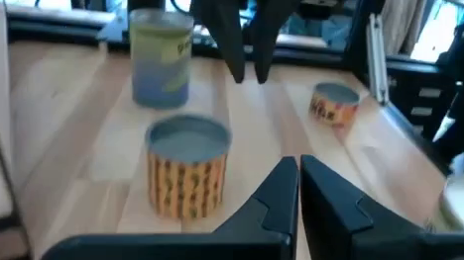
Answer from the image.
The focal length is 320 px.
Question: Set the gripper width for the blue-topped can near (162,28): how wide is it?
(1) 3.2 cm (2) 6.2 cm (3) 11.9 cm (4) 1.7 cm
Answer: 2

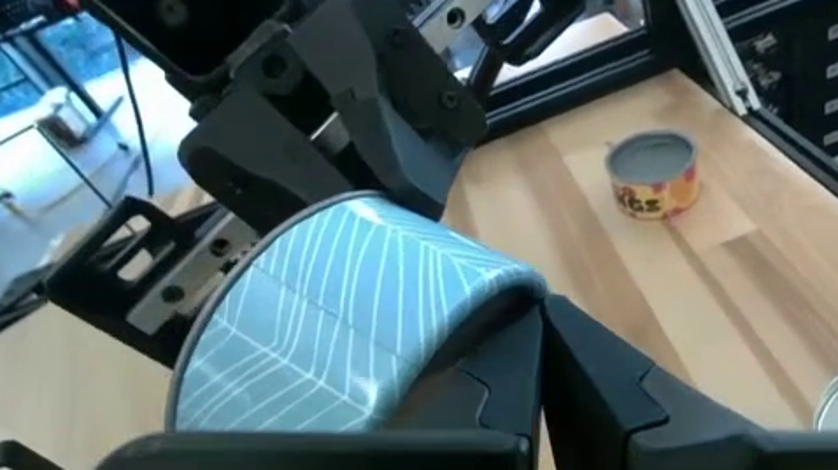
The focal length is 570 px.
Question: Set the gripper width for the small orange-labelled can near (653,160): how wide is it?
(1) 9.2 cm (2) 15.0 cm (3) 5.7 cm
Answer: 3

